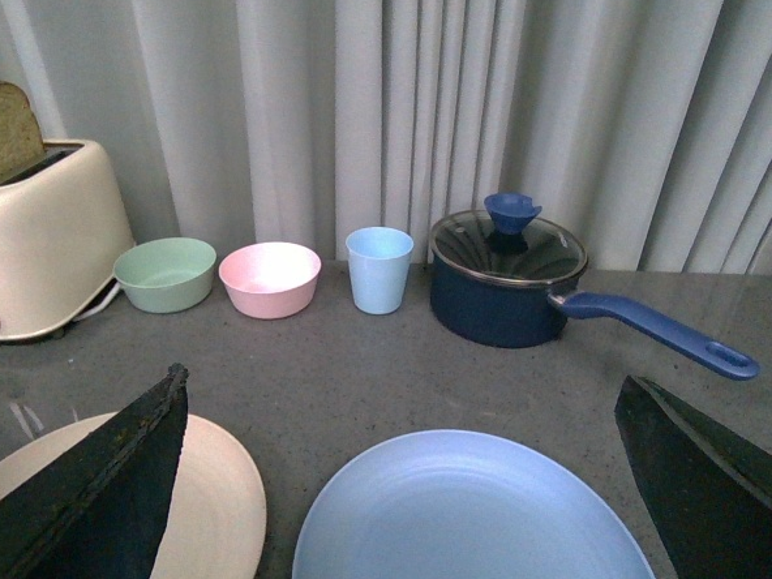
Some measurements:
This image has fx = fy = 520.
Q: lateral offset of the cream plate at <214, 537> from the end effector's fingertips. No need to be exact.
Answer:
10 centimetres left
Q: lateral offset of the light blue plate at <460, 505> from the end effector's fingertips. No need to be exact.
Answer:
7 centimetres right
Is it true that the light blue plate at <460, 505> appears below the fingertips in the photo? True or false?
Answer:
True
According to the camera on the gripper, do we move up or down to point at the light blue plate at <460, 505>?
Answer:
Down
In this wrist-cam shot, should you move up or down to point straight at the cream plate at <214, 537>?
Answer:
Down
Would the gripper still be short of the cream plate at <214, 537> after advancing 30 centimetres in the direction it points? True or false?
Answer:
False
